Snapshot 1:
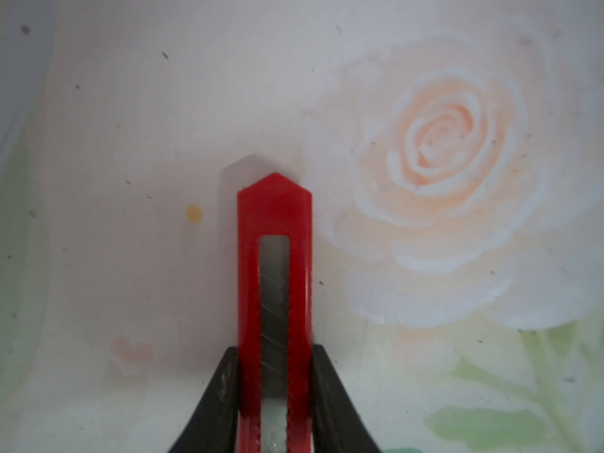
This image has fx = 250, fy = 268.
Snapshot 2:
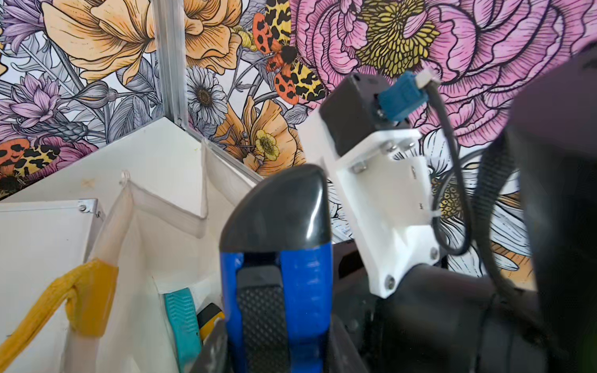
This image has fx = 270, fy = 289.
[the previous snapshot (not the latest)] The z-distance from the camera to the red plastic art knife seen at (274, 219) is 8.2 cm.
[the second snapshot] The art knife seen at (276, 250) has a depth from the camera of 7.5 cm.
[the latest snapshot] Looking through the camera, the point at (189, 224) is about 21.3 cm away.
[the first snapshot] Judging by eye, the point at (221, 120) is 8.2 cm from the camera.
